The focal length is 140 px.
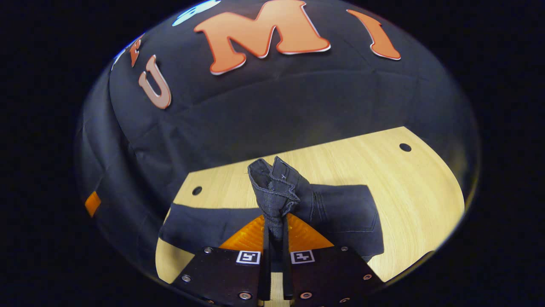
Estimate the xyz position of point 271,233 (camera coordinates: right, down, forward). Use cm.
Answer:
(-0.2, 7.6, 10.4)

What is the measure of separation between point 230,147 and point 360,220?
1.844 ft

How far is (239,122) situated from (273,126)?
13.0 centimetres

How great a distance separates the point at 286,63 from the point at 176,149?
2.186ft

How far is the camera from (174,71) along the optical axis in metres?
0.325

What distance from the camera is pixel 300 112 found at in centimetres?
46.5

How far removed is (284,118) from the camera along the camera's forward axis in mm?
488

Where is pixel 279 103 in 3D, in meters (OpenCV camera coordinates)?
(0.023, -0.210, 0.443)

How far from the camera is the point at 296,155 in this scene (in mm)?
480

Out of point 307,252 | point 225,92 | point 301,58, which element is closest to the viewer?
point 307,252

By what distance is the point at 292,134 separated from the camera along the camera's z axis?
1.768ft

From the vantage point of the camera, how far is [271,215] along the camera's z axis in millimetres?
122

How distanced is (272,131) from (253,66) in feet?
0.943

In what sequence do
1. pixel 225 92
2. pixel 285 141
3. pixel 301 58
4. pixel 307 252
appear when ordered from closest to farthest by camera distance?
pixel 307 252 → pixel 301 58 → pixel 225 92 → pixel 285 141

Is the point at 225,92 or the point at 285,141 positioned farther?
the point at 285,141

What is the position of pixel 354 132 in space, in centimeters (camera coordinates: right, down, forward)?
(35.1, -11.9, 50.7)

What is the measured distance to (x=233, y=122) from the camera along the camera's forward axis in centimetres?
50.1

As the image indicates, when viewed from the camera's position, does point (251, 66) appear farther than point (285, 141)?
No

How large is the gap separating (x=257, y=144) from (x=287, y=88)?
0.286 metres

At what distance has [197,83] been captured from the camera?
1.243 feet

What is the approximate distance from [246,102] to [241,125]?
0.352 feet

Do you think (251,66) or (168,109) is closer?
(251,66)

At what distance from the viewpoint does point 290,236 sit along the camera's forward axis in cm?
9.2
